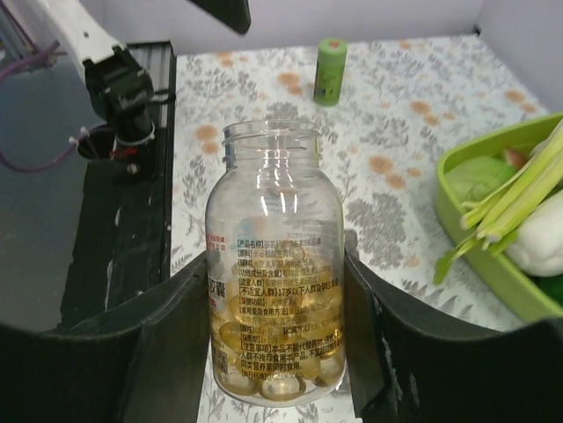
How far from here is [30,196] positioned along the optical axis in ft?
1.711

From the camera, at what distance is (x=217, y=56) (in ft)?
2.451

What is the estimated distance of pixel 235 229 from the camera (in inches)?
4.38

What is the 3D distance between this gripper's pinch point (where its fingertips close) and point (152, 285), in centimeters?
34.1

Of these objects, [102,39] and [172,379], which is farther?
[102,39]

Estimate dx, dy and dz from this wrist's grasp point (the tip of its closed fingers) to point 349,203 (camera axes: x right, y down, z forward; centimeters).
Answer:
(10.3, -3.7, 36.9)

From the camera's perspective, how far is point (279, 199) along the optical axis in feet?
0.364

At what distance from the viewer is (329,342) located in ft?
0.375

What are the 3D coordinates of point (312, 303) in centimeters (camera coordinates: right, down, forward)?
(1.0, 2.8, 11.1)

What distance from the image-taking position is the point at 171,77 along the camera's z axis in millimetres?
701

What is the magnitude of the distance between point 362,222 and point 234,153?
0.405 metres

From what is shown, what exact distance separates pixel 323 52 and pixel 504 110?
36.9cm

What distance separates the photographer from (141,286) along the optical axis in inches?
17.30

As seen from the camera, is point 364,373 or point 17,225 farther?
point 17,225

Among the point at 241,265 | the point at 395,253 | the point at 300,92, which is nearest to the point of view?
the point at 241,265

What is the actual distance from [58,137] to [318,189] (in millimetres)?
638

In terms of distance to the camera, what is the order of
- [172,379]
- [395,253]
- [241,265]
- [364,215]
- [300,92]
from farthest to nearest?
[300,92], [364,215], [395,253], [241,265], [172,379]

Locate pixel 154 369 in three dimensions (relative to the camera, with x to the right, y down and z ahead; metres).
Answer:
(-0.028, 0.034, 0.075)

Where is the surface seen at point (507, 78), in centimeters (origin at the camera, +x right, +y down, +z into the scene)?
(47.0, -28.4, 71.3)

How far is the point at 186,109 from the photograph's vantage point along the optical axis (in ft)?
2.108

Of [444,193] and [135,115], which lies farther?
[135,115]

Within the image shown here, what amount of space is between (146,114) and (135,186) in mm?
119

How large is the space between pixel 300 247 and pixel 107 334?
2.43 inches

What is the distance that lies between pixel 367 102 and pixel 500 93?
10.81 inches

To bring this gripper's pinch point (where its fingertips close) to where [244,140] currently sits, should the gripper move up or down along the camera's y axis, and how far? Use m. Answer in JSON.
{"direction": "up", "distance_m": 0.044}

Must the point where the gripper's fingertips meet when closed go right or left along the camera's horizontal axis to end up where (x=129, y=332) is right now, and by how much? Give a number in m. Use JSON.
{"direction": "left", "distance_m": 0.028}

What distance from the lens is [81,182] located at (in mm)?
538
